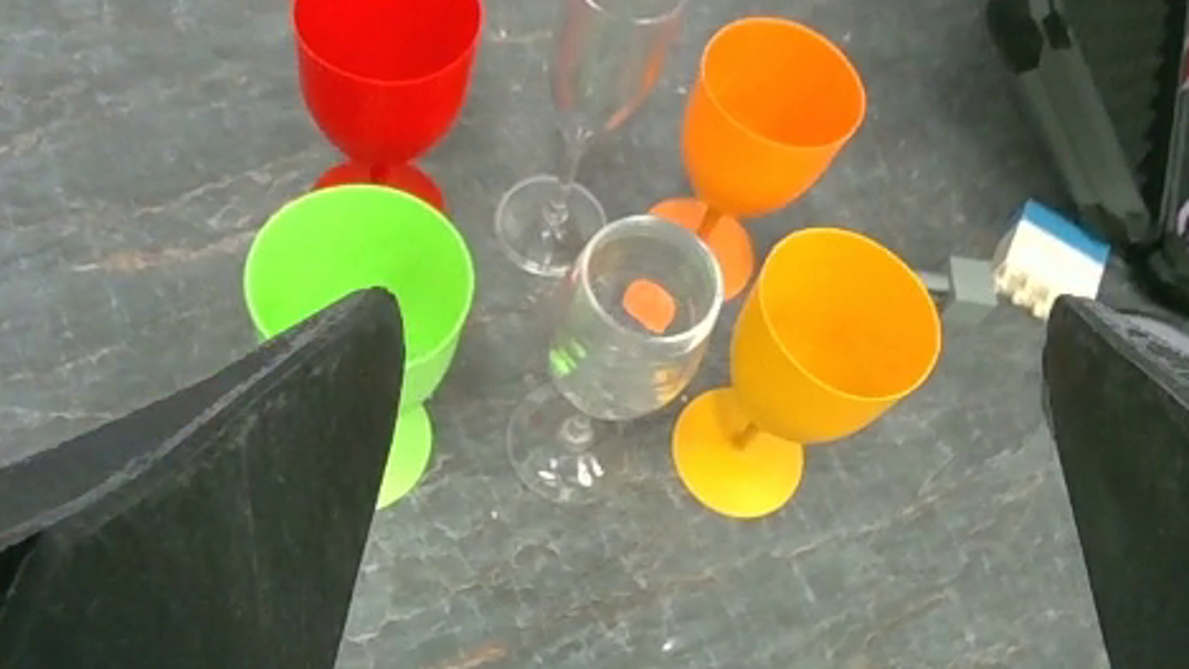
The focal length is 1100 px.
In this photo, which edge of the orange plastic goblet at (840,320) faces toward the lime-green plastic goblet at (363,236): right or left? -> Left.
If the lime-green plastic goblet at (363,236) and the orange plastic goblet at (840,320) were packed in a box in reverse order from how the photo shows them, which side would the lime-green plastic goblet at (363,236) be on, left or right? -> Right.
